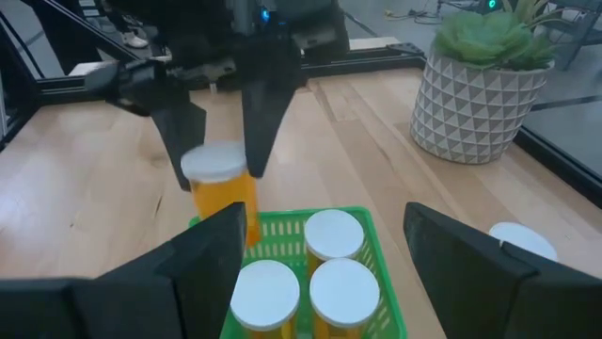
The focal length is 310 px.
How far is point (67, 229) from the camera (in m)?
0.319
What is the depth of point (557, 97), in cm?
252.2
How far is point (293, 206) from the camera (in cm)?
34.1
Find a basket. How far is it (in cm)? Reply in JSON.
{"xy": [280, 246], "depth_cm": 28.1}
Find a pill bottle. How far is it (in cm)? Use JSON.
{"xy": [213, 163], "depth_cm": 18.7}
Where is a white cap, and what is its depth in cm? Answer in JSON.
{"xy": [333, 229], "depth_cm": 23.3}
